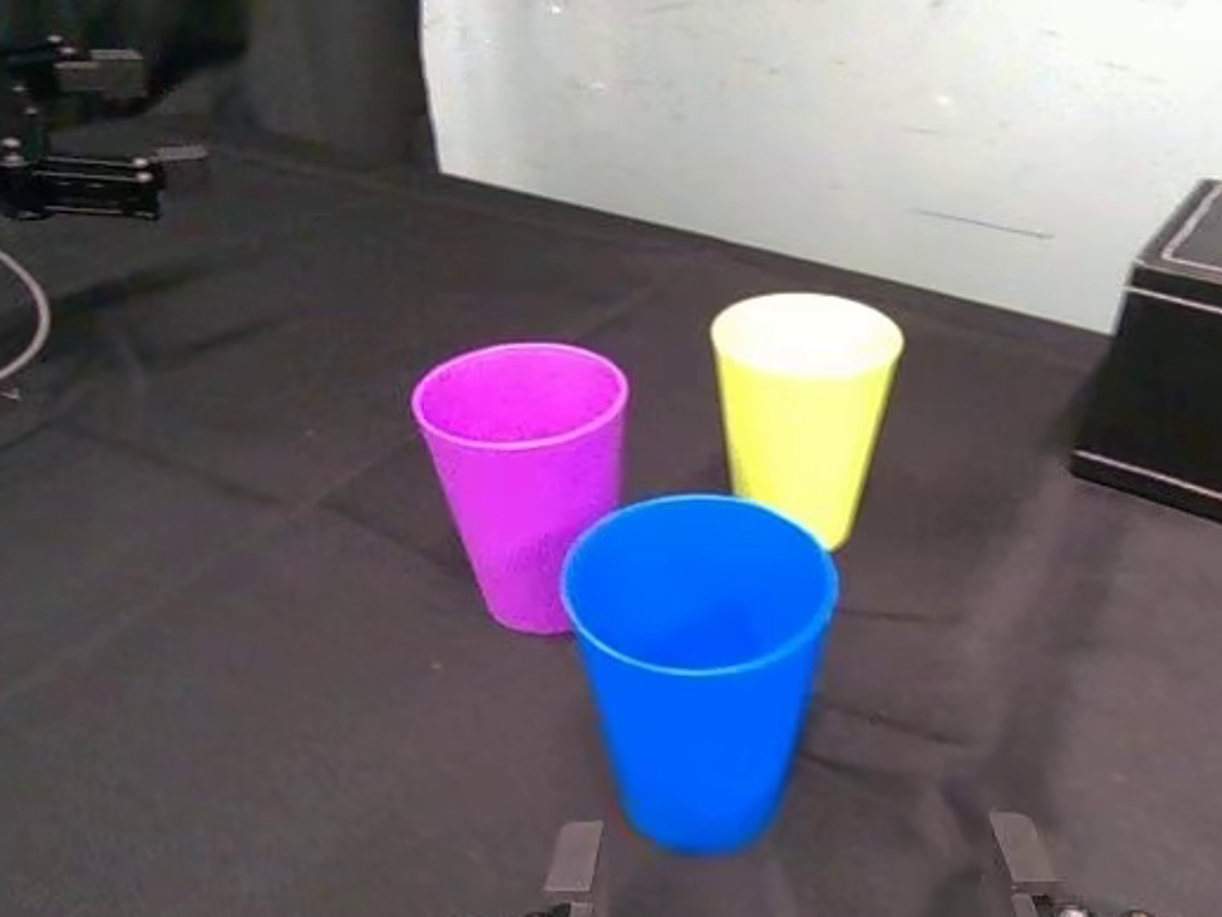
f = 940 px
- teleop here, will the purple cup fit between the pads at 0.1 meters open? (Y/N)
- Y
- Need to know how long the purple cup is before moving on. Measure in meters. Roughly is fine.
- approximately 0.10 meters
